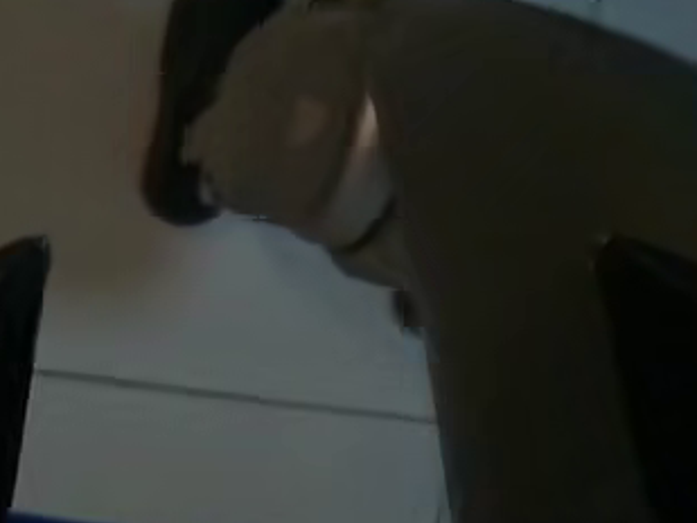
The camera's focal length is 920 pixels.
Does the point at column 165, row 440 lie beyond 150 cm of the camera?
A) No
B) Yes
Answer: A
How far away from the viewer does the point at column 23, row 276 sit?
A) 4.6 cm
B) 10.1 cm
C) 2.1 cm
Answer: B
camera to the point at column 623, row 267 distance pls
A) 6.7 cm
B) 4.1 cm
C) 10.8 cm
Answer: C
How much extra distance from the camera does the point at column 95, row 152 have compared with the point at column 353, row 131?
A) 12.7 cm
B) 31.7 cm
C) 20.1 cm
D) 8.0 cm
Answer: B
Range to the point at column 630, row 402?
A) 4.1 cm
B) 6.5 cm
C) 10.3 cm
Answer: C
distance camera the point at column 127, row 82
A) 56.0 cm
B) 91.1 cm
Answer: A
